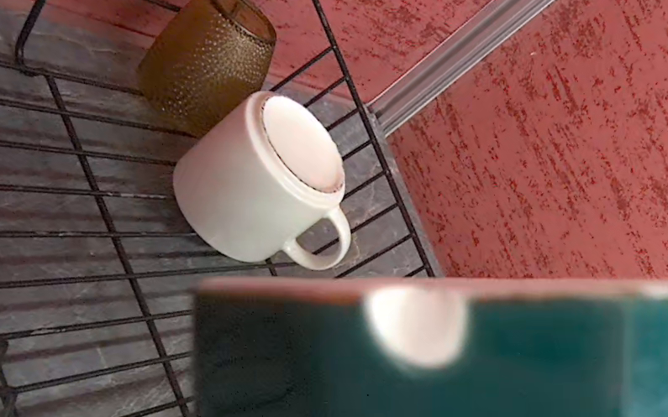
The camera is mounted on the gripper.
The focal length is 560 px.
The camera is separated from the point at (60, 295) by 369 millimeters.
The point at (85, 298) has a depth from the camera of 378 millimeters.
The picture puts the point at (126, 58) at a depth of 506 millimeters.
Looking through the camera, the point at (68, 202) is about 406 millimeters away.
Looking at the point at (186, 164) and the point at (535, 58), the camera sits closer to the point at (186, 164).
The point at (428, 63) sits 747 millimeters from the camera.
